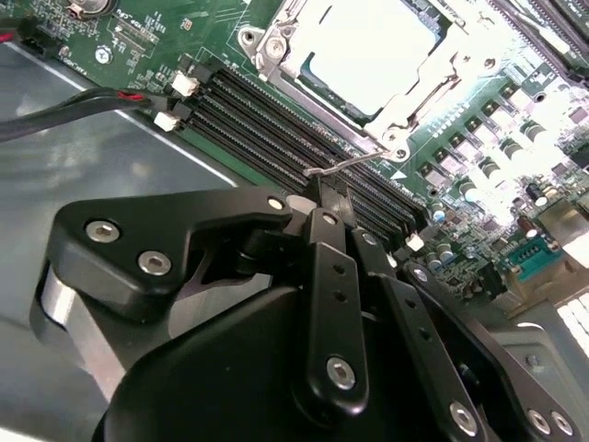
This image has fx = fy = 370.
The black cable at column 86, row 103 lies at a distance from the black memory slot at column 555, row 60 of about 0.196 m.
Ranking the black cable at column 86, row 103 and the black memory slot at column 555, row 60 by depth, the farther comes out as the black memory slot.
